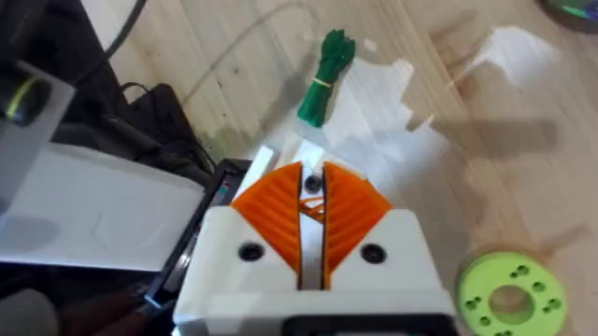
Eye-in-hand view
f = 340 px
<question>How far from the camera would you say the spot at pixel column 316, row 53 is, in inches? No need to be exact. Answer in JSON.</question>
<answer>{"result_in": 15}</answer>
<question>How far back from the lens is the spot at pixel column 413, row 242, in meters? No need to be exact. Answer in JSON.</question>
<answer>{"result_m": 0.12}</answer>
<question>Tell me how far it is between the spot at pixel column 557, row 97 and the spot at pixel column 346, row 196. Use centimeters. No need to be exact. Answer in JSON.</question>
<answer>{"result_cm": 28}</answer>
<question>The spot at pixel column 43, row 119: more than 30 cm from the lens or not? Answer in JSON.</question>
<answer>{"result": false}</answer>
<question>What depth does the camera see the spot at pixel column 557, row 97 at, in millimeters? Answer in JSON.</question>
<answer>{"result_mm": 314}</answer>
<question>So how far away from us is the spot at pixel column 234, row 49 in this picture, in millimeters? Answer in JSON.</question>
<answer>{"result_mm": 409}</answer>
